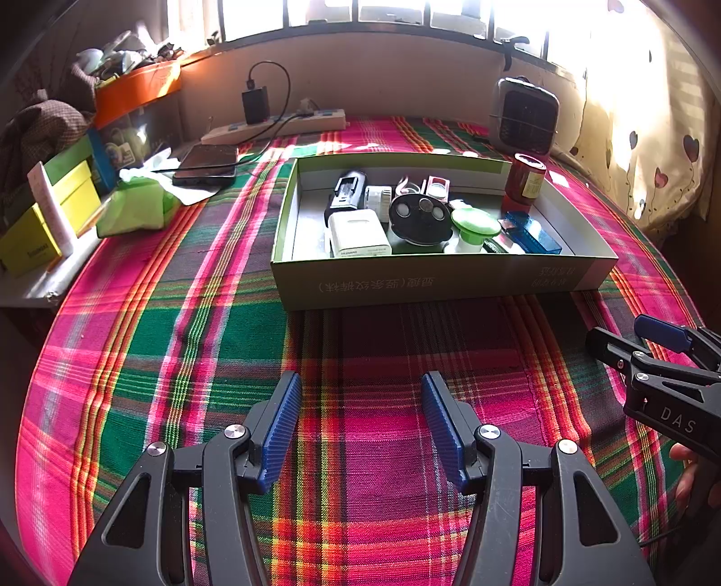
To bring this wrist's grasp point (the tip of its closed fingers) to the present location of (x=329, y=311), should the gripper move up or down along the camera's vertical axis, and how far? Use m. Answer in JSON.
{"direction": "up", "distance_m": 0.032}

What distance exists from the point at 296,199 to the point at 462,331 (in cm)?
16.1

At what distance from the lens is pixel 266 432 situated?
7.5cm

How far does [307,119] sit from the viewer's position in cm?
37.5

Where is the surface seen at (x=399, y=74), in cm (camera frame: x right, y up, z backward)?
(8.0, 46.4, -40.9)

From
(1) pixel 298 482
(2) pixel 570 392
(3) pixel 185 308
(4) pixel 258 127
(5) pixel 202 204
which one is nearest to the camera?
(1) pixel 298 482

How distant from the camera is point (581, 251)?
0.181 metres

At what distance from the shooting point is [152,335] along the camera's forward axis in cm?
14.2

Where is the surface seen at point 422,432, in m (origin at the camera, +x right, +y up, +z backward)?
(0.028, -0.055, -0.111)

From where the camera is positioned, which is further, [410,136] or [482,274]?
[410,136]

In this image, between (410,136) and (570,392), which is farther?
(410,136)

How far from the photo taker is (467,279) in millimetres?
143

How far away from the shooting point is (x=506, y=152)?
1.171ft

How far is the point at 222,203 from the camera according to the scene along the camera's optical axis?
0.784ft

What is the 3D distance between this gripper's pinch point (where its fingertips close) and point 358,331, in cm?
2.7

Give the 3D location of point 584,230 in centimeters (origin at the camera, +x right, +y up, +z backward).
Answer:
(19.2, 6.5, -17.4)

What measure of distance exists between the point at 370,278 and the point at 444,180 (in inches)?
5.50

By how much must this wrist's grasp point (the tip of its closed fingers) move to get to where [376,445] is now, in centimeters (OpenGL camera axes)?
(0.8, -2.5, 2.2)

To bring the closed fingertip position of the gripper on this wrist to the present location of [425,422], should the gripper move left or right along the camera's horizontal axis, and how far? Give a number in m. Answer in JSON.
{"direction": "right", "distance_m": 0.030}

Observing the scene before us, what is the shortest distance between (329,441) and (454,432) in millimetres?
58

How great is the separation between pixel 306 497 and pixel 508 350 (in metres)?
0.125

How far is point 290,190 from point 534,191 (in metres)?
0.202

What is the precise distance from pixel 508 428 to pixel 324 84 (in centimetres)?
61.3

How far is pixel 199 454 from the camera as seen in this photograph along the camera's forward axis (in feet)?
0.215

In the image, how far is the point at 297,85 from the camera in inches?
16.64

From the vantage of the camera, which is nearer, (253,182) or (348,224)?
(348,224)

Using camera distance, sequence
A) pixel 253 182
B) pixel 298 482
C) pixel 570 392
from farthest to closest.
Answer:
pixel 253 182
pixel 570 392
pixel 298 482
